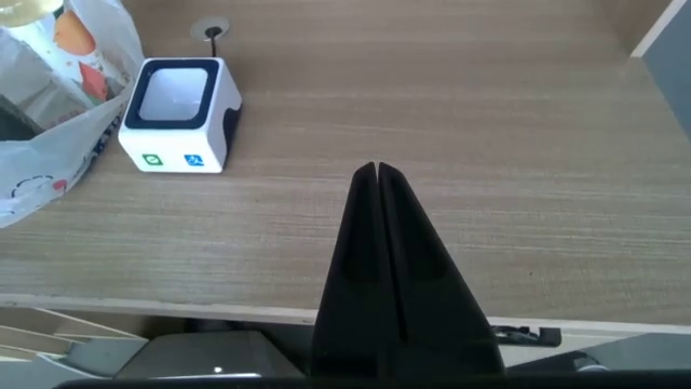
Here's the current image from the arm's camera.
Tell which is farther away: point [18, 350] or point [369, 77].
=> Point [18, 350]
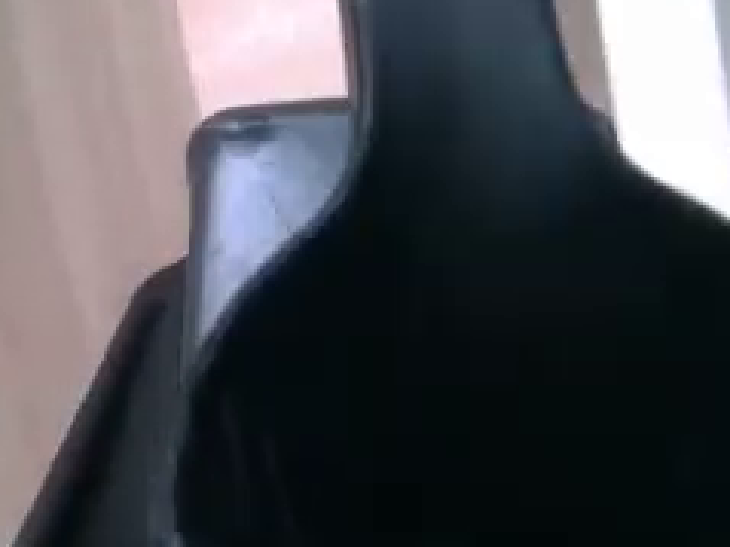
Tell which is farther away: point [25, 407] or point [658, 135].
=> Point [25, 407]
